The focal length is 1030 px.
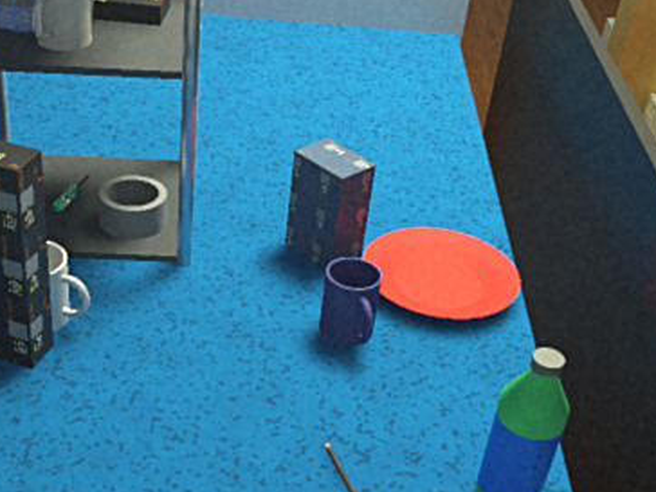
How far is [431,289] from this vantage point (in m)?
1.431

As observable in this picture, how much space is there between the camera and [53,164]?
5.221 ft

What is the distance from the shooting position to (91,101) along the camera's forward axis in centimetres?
180.9

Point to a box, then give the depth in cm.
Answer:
(328,202), 139.7 cm

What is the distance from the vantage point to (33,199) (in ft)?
3.619

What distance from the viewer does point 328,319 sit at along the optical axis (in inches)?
51.35

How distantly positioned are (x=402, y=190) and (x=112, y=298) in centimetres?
53.6

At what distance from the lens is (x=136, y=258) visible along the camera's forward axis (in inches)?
55.71

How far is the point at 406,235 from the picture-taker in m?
1.509

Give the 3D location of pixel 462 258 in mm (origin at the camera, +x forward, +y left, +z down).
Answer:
(1497, -190, 19)

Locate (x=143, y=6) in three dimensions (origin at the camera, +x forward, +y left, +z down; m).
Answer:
(1.367, 0.246, -0.319)

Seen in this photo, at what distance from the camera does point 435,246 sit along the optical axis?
4.953 feet

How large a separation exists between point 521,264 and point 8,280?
1.037 meters

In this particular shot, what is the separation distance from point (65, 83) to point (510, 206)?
873 mm
